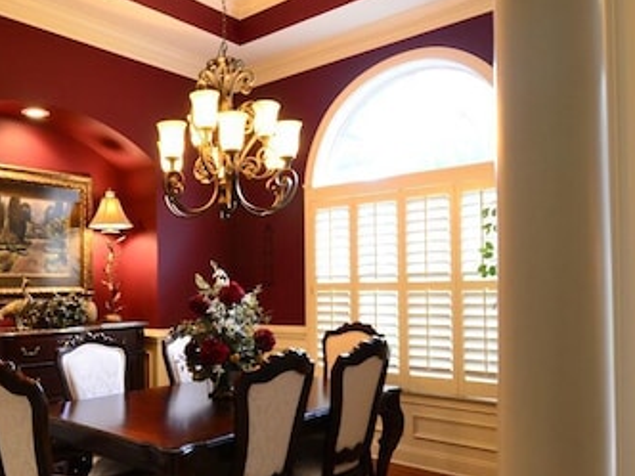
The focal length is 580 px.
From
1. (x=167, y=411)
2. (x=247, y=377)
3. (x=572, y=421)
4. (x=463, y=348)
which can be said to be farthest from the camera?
(x=463, y=348)

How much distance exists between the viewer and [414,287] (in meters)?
4.46

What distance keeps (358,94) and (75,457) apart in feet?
11.3

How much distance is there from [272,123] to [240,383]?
1.36m

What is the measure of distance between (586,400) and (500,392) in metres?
0.17

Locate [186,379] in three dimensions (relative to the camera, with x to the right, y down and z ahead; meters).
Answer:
(-0.87, 0.94, 3.74)

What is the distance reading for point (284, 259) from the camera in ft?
17.0

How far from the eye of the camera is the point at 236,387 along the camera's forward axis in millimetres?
2257

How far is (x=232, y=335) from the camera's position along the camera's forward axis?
9.75 ft

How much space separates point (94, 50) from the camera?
4309 mm

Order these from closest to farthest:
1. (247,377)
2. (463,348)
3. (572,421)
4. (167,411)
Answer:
1. (572,421)
2. (247,377)
3. (167,411)
4. (463,348)

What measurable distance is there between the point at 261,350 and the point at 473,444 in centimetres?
190

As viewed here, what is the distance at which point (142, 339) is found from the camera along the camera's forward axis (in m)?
4.48

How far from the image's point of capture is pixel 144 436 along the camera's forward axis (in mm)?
2221

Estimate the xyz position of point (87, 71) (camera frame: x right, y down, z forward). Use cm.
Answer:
(-175, -126, 425)

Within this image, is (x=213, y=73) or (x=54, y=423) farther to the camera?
(x=213, y=73)

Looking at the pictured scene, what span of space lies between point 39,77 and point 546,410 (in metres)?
3.83

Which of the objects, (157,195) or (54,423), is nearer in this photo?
(54,423)

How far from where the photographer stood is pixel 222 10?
15.0 feet

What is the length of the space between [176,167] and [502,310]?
6.26 feet

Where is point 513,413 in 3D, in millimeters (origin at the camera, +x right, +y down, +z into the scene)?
(438, 410, 1434)

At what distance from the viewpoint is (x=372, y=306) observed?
4633 millimetres

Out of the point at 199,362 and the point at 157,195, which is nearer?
the point at 199,362
